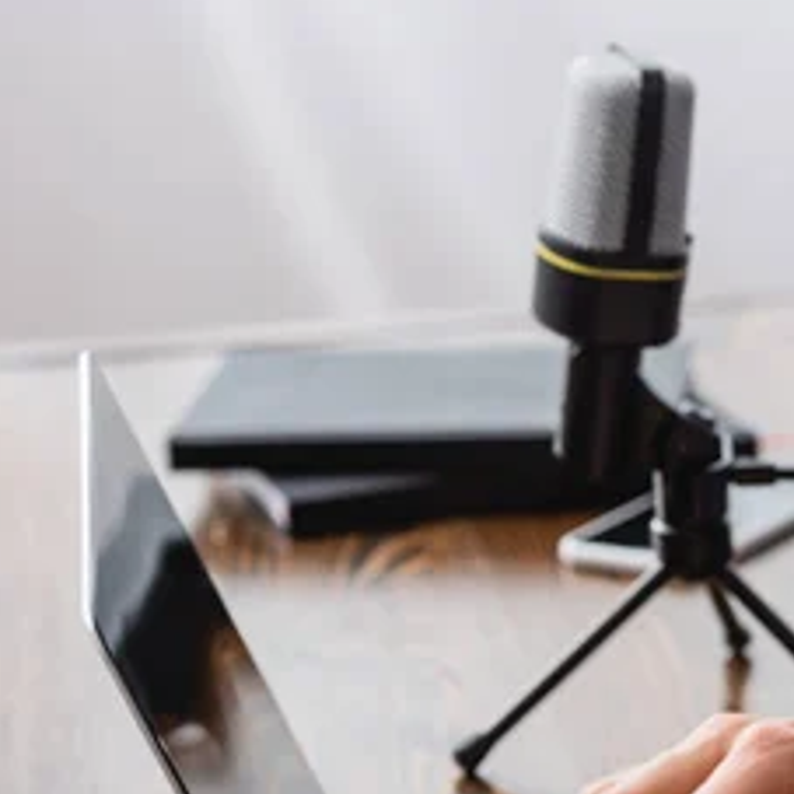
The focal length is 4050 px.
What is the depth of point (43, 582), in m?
1.608
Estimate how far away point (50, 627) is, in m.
1.567
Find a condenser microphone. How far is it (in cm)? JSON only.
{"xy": [613, 246], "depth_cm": 143.6}
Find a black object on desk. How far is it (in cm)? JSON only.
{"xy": [393, 435], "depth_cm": 169.3}
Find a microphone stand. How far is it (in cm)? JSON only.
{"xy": [680, 554], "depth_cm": 151.8}
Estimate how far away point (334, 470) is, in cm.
169.0
